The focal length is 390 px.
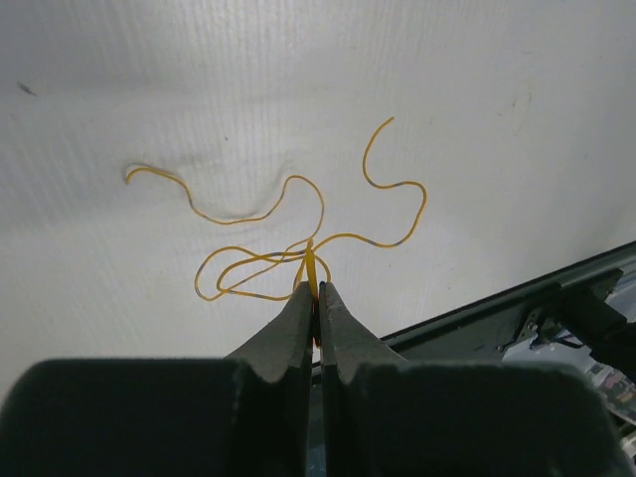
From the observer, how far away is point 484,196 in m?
0.340

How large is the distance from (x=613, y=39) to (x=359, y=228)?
0.243 metres

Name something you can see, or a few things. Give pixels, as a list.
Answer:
- yellow cable [238,221]

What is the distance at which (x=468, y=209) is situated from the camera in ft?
1.119

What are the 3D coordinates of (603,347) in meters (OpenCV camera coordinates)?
(0.364, 0.132, 0.496)

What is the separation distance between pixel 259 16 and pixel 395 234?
7.45 inches

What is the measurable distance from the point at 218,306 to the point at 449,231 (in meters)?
0.208

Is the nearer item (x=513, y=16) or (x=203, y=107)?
(x=203, y=107)

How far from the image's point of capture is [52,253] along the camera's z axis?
0.204 meters

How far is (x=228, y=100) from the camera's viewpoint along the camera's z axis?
198mm

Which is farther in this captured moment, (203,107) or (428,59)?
(428,59)

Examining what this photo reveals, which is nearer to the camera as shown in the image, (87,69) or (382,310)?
(87,69)

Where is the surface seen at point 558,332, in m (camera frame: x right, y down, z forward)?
(0.358, 0.132, 0.581)

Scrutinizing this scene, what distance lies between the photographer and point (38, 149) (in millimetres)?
174

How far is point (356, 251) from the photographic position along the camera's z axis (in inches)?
12.15

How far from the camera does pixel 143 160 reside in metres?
0.197

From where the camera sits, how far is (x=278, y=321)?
102 mm

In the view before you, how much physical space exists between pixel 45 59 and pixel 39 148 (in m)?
0.039
